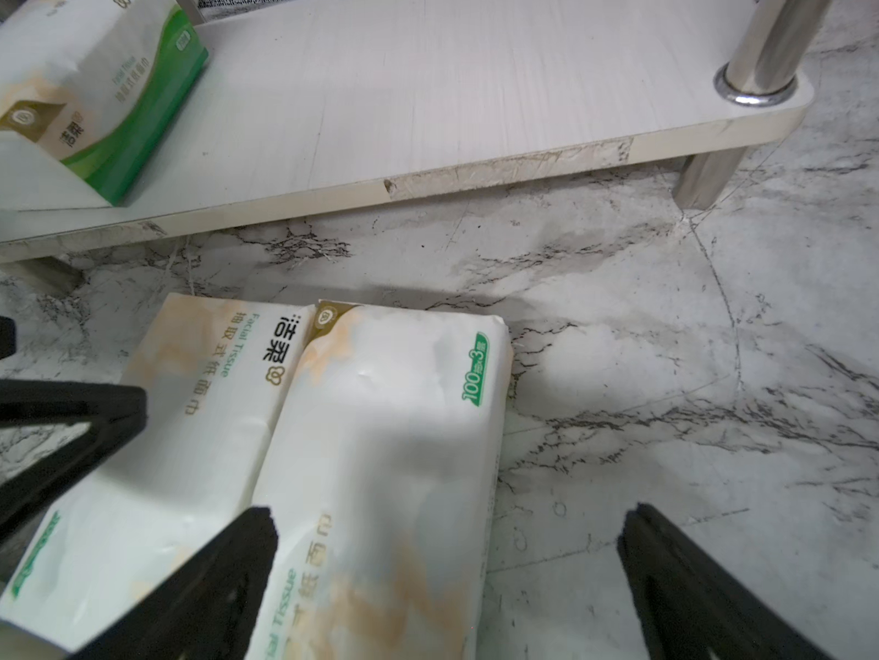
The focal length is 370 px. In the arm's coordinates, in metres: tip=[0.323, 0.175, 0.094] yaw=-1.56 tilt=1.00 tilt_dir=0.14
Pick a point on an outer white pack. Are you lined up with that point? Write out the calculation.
Outer white pack: pixel (379, 475)
Going straight down, the gripper lands at: (466, 535)
Error right in the image ≈ -0.030 m
Error up in the image ≈ 0.017 m
Image right, in the arm's axes = (cos(yaw), sin(yaw)) = (cos(-1.56), sin(-1.56)) = (0.011, -1.000)
Image up, in the arm's axes = (-sin(yaw), cos(yaw)) = (1.000, 0.011)
Move = error right × image right + error up × image up = -0.030 × (0.011, -1.000) + 0.017 × (1.000, 0.011) = (0.017, 0.030) m
Target = tip + move = (0.323, 0.175) + (0.017, 0.030) = (0.340, 0.205) m
Length of the move = √(0.017² + 0.030²) = 0.034 m
Lined up (within 0.02 m)? 0.034 ≥ 0.02, so no
